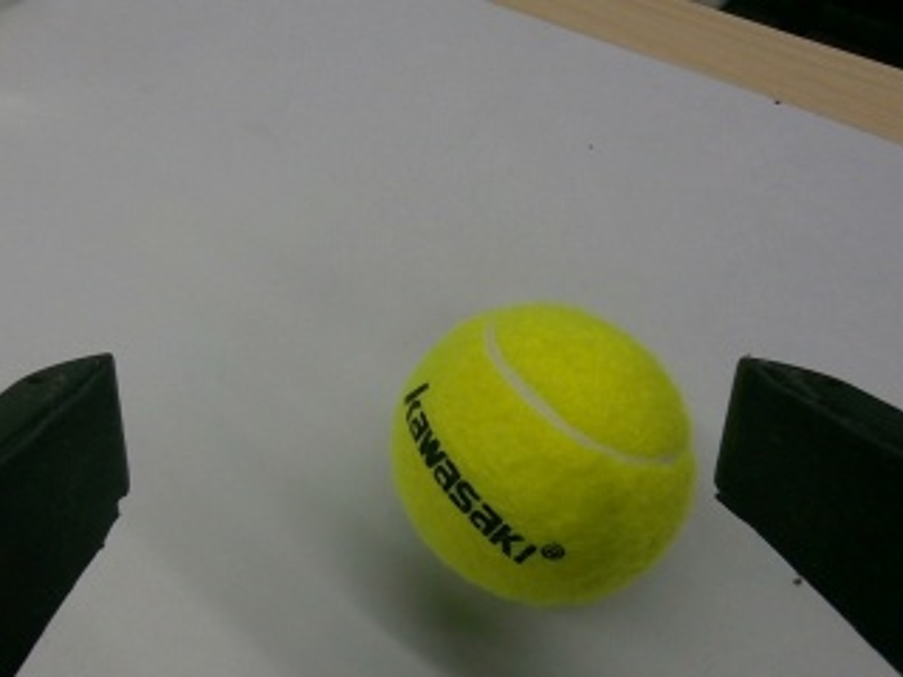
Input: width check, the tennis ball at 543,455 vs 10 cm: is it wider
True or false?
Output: false
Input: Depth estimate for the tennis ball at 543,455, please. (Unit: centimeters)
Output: 11.4 cm
